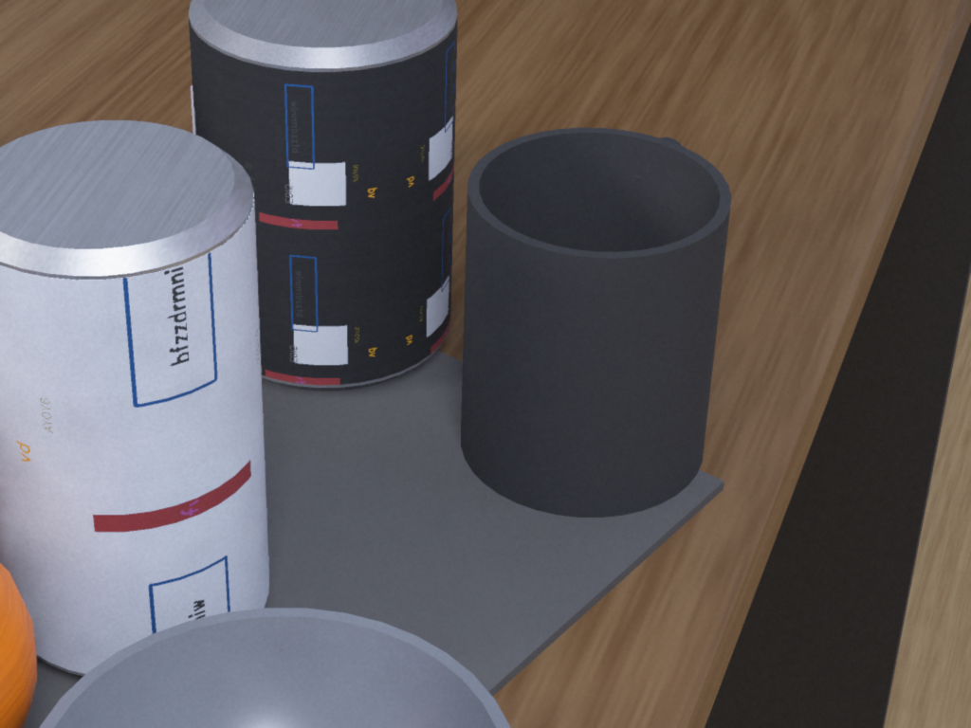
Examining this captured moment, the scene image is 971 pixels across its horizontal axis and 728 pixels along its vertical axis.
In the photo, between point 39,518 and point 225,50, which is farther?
point 225,50

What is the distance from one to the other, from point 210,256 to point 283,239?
5.09 inches

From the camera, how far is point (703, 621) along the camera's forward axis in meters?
0.525

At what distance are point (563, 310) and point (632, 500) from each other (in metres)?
0.065

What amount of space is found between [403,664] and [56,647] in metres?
0.087

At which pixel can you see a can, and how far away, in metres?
(338, 174), 0.555 metres

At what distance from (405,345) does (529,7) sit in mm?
277

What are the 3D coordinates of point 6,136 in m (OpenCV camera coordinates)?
(-0.170, -0.081, 0.729)

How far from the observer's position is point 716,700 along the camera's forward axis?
4.530ft

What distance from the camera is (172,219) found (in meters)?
0.439

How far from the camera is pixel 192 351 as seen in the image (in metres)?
0.447

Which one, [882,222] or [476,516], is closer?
[476,516]

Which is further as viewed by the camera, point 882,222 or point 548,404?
point 882,222

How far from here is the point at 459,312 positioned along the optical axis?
0.642 meters

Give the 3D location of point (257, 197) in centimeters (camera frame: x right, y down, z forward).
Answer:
(-6.3, -4.6, 56.3)

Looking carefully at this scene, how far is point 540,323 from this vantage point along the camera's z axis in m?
0.523

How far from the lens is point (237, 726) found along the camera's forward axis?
470 millimetres

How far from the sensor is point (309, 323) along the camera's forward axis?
582mm
